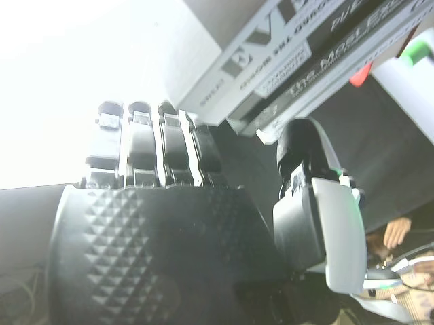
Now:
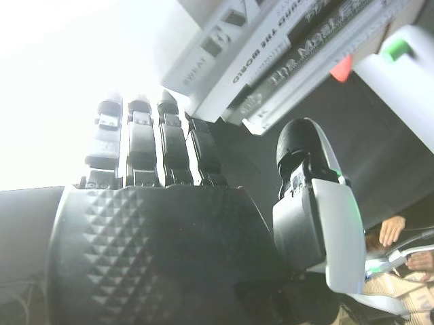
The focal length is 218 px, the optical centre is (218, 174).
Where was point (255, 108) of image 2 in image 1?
[270, 119]
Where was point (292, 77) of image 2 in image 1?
[310, 88]
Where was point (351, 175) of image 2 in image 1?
[358, 176]
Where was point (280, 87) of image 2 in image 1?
[298, 98]
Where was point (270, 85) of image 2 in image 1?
[287, 97]
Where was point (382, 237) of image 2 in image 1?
[386, 238]
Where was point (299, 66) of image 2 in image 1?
[318, 77]
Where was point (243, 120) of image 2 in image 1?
[257, 131]
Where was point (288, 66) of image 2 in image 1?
[308, 78]
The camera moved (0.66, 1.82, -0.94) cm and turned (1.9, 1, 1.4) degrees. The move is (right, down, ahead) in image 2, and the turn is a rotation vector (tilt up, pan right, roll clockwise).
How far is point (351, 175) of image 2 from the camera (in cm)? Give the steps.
Match in image 1: (358, 176)
Lens distortion: small
Corrected for the turn = (358, 176) rotated by (-1.9, -1, -1.4) degrees = (353, 180)
Parallax in y = 180 - 175 = 5 px, too small to triangulate
Depth by eye ≈ 92.2 cm
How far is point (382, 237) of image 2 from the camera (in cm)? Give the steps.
Match in image 1: (386, 238)
Lens distortion: too large to triangulate
Depth by eye ≈ 97.9 cm
